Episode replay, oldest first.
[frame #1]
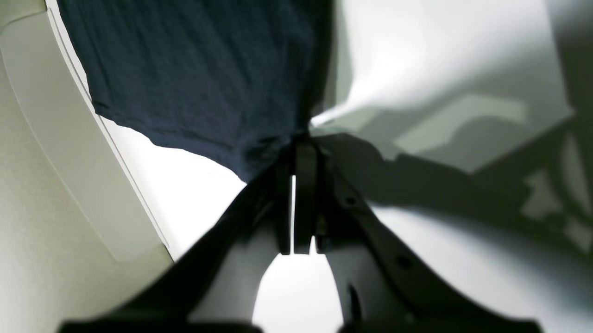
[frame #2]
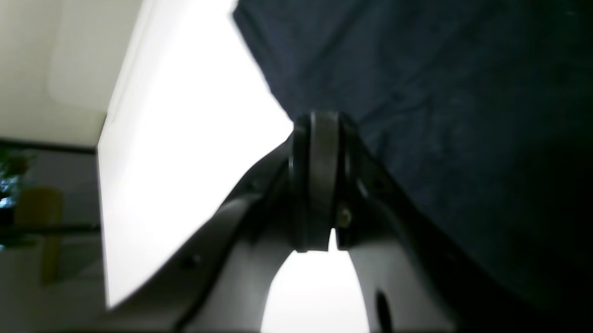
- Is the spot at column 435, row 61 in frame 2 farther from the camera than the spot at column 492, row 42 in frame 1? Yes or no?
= Yes
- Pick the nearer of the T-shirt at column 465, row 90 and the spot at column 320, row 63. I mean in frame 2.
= T-shirt at column 465, row 90
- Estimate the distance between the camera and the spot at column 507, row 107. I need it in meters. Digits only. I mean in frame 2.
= 0.14
